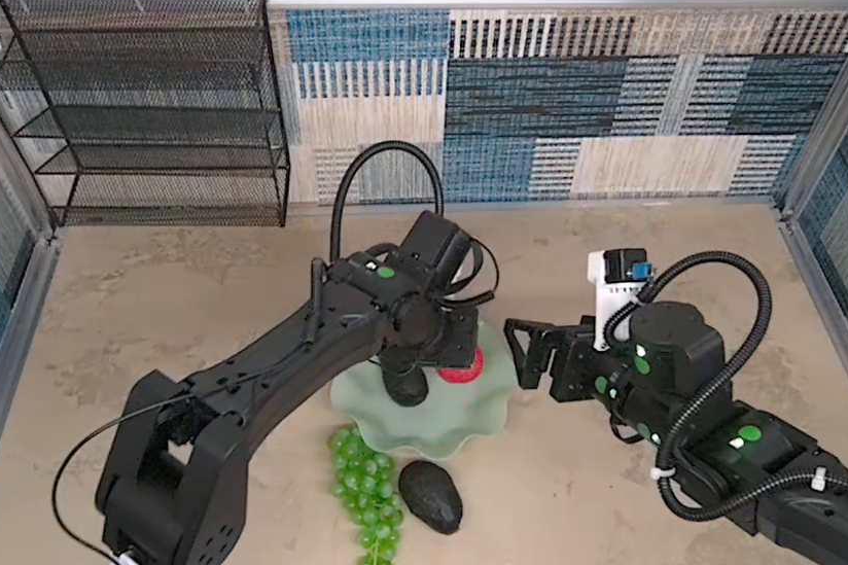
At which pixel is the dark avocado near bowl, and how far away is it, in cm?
(428, 489), 88.5 cm
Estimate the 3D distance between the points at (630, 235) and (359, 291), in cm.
67.7
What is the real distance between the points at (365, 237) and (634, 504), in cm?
54.9
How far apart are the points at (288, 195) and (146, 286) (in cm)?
24.9
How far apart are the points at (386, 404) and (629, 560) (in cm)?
33.9
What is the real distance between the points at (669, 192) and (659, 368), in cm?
74.2
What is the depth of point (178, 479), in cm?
51.6
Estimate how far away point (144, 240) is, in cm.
119.7
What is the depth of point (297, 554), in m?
0.896
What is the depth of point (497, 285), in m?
0.771
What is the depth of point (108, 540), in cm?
56.0
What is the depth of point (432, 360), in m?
0.827
